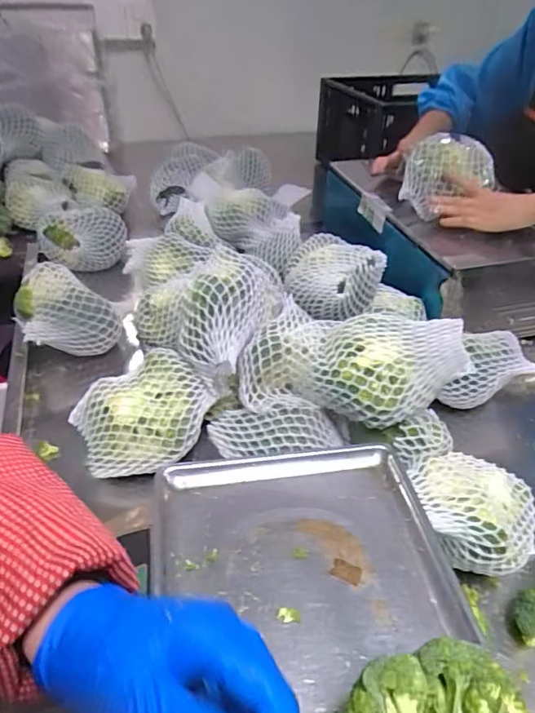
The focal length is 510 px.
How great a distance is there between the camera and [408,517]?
472 millimetres

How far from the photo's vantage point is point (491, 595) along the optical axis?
53.0 cm

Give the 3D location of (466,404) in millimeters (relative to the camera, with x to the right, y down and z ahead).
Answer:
(282, 68, 723)

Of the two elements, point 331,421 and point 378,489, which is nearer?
point 378,489

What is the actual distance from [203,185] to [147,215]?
0.648 ft

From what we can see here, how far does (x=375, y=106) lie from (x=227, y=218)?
20.63 inches

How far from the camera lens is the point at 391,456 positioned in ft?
1.72

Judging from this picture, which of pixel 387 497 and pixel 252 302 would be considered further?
pixel 252 302

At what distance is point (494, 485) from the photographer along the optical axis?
513 mm

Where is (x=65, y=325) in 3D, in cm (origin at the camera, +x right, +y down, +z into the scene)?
(-29.9, -4.7, 75.4)

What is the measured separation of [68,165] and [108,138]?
1.569ft

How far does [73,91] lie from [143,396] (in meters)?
1.22

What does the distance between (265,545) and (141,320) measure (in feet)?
1.58

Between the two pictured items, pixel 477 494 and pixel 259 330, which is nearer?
pixel 477 494

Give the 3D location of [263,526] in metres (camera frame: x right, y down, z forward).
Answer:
(-0.003, 0.155, 0.464)

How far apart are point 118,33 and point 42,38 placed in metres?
0.28

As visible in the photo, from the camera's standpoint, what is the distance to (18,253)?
1060 millimetres

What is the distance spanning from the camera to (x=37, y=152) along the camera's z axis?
1.16m

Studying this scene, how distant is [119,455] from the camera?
60.6 cm

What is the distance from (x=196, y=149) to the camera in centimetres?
125.0

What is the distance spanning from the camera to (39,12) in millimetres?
1286

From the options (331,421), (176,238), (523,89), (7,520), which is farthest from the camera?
(523,89)

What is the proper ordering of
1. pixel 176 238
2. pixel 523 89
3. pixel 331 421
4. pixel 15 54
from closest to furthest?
pixel 331 421 → pixel 176 238 → pixel 523 89 → pixel 15 54
